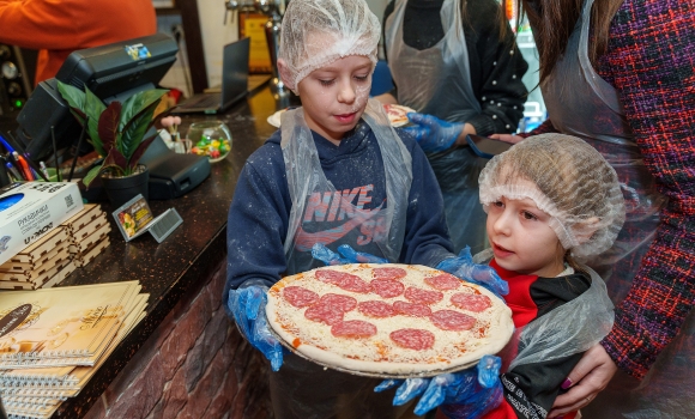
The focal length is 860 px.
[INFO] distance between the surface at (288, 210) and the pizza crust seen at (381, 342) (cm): 32.8
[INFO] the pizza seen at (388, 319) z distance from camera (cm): 116.5
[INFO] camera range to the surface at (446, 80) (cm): 182.4
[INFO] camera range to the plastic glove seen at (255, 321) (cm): 116.8
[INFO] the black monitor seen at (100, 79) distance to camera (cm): 153.0
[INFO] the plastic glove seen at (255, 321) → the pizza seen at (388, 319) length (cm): 18.1
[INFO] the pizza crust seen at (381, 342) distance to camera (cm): 110.5
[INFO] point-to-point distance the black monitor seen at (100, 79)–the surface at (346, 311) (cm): 67.7
